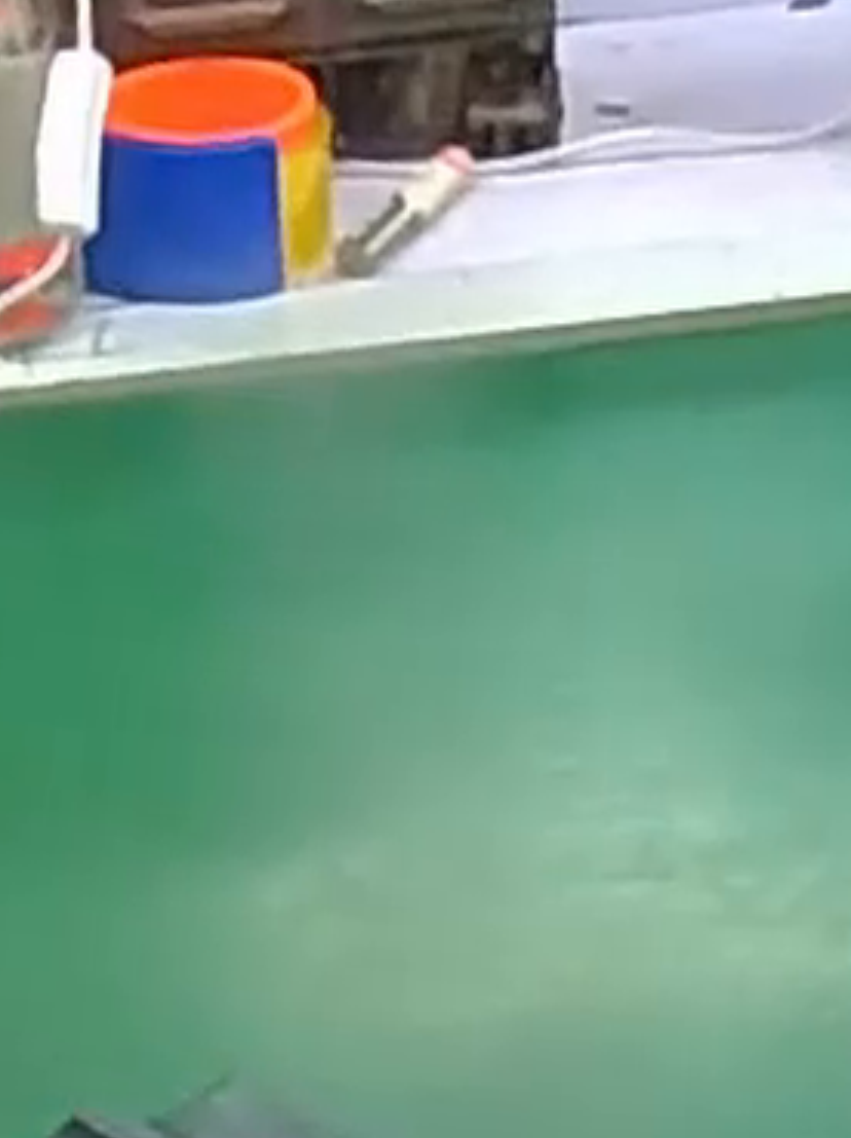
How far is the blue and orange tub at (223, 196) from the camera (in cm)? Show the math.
Edge pixels: (207, 55), (207, 306)
Physical size ≈ 9.3 cm
Size in the image = 306 − 55 = 251 px
Focal length ≈ 2300 px
Depth = focal length × physical size / size in the image = 2300 × 9.3 / 251 = 85.2 cm
